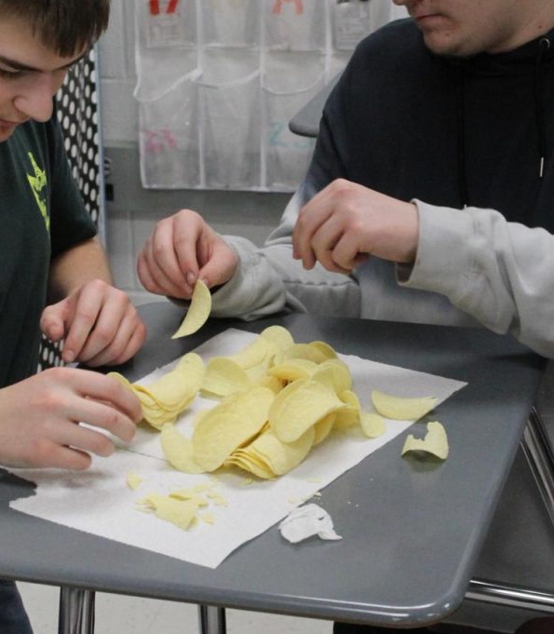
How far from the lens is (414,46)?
1.54 metres

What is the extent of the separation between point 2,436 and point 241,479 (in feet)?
0.61

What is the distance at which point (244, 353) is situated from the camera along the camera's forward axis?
1279mm

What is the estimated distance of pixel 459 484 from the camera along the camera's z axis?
106cm

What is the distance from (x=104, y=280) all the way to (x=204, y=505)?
2.01 ft

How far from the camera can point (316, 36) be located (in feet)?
9.73

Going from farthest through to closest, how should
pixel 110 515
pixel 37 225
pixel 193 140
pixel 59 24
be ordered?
1. pixel 193 140
2. pixel 37 225
3. pixel 59 24
4. pixel 110 515

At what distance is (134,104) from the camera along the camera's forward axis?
125 inches

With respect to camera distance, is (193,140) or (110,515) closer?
(110,515)

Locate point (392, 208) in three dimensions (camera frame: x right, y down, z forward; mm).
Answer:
(102, -96, 1231)

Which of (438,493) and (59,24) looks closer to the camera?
(438,493)

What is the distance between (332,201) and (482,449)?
27 centimetres

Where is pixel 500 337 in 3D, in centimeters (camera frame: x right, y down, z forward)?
(22, 2, 135)

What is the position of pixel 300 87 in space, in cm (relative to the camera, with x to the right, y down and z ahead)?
(5, -50, 301)

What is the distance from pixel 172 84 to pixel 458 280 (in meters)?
1.94

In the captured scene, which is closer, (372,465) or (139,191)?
(372,465)

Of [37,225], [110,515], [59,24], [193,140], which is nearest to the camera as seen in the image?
[110,515]

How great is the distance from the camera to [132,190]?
3.20 meters

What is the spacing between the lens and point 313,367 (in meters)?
1.20

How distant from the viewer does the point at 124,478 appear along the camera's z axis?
1088 millimetres

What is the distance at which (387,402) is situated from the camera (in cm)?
118

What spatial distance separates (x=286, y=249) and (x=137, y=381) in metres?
0.32

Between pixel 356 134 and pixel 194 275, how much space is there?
0.98ft
